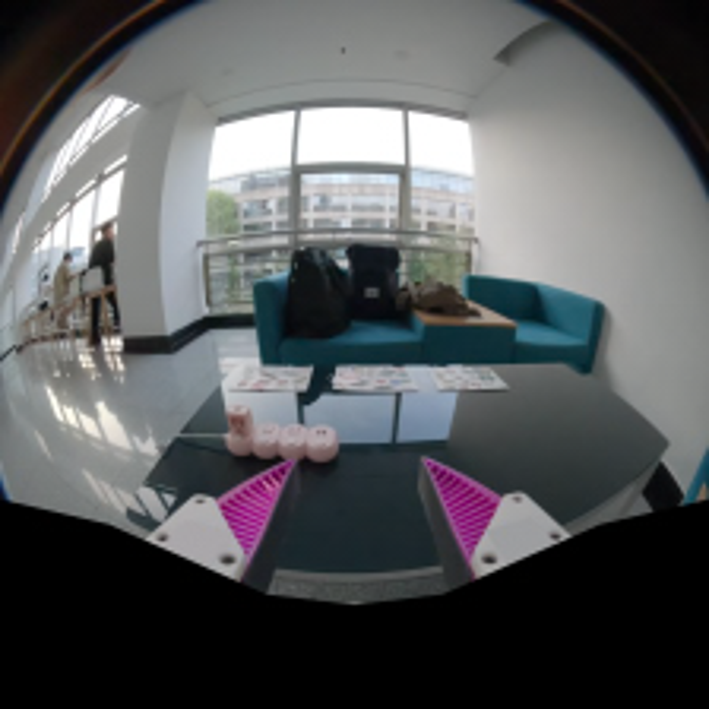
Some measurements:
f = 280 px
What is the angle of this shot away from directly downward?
70°
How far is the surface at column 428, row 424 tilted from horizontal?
0°
